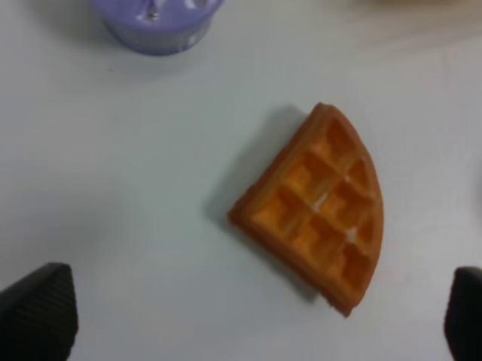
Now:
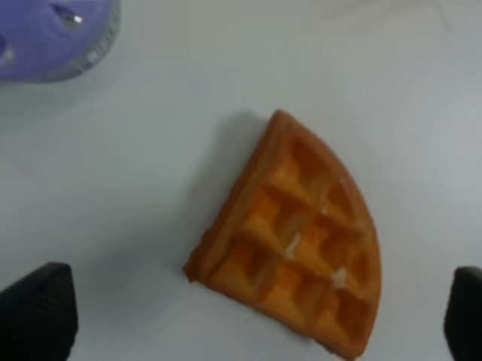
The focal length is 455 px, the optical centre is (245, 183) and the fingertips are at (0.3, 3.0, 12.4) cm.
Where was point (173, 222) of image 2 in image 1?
[221, 182]
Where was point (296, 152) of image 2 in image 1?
[330, 134]
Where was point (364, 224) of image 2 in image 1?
[375, 195]
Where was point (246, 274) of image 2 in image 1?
[279, 222]
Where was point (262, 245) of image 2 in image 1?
[297, 197]
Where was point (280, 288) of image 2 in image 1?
[301, 240]
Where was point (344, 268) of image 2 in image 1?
[355, 227]
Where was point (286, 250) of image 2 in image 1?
[314, 205]
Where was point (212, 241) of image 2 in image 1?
[256, 192]
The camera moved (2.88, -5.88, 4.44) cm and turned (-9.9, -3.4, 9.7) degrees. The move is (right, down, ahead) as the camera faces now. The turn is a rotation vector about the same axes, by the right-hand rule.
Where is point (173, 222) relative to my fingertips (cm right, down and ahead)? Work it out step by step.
Same point in image 1: (221, 182)
Lens distortion: small
Corrected for the turn = (221, 182) rotated by (9.9, 3.4, -9.7) degrees = (241, 105)
Disparity in y = 105 − 222 = -117 px
Pixels from centre = 105 − 183 = -78 px
Depth = (focal length × move down − pixels from centre × move ahead) / disparity = (455 × (-5.88) − (-78) × 4.44) / (-117) = (-2675.4 − (-346.32)) / (-117) = -2329.08 / (-117) = 19.9 cm
Right of the camera = (x − centre x) × depth / focal length = (173 − 245) × 19.9 / 455 = -3.1 cm
Down from the camera = (y − centre y) × depth / focal length = (222 − 183) × 19.9 / 455 = 1.7 cm
From the fingertips = (right, down, depth) − fingertips = (-3.1, 1.7, 19.9) − (0.3, 3.0, 12.4) = (-3.4, -1.3, 7.5) cm
Between the fingers? no
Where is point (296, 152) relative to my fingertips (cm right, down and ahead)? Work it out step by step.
Same point in image 1: (330, 134)
Lens distortion: small
Corrected for the turn = (330, 134) rotated by (9.9, 3.4, -9.7) degrees = (345, 34)
Disparity in y = 34 − 152 = -118 px
Pixels from centre = 34 − 183 = -149 px
Depth = (focal length × move down − pixels from centre × move ahead) / disparity = (455 × (-5.88) − (-149) × 4.44) / (-118) = (-2675.4 − (-661.56)) / (-118) = -2013.84 / (-118) = 17.1 cm
Right of the camera = (x − centre x) × depth / focal length = (296 − 245) × 17.1 / 455 = 1.9 cm
Down from the camera = (y − centre y) × depth / focal length = (152 − 183) × 17.1 / 455 = -1.2 cm
From the fingertips = (right, down, depth) − fingertips = (1.9, -1.2, 17.1) − (0.3, 3.0, 12.4) = (1.6, -4.2, 4.7) cm
Between the fingers? no
